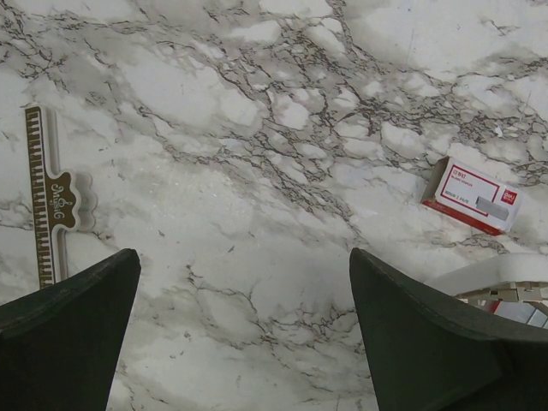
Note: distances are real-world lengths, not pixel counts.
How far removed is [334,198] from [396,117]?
83 millimetres

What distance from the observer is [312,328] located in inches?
11.59

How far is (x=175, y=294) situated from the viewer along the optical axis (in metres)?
0.28

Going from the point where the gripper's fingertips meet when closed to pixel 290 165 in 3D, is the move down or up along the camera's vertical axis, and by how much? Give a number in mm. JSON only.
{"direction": "up", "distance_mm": 52}

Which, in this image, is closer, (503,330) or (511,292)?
(503,330)

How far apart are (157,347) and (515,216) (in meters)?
0.30

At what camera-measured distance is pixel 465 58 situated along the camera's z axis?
313 millimetres

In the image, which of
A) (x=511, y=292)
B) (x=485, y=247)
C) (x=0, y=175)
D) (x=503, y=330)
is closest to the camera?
(x=503, y=330)

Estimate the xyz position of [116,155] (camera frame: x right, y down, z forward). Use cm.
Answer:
(-12.2, -3.9, 28.3)

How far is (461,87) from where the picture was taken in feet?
1.02

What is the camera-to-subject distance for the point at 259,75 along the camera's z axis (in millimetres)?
296

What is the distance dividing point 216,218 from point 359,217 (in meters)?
0.11

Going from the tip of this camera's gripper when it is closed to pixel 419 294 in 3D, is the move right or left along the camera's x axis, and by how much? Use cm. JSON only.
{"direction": "right", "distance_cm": 5.0}

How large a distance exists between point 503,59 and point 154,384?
0.39m

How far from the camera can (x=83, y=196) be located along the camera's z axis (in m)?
0.28

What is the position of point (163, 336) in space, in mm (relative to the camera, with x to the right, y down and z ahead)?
(-86, 102, 283)

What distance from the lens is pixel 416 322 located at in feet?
0.29

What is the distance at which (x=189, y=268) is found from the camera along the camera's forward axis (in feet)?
0.94

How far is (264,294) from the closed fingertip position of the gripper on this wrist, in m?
0.15

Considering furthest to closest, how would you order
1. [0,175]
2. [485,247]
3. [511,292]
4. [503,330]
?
[485,247] > [0,175] > [511,292] > [503,330]

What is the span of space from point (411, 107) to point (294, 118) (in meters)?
0.10

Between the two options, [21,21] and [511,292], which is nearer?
[511,292]

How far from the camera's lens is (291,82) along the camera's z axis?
0.30 metres

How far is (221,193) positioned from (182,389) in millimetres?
155

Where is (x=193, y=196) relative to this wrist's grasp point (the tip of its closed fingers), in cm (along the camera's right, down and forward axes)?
(-5.1, -2.8, 14.0)

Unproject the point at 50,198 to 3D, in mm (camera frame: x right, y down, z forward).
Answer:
(-164, -5, 265)

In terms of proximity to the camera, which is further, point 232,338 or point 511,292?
point 232,338
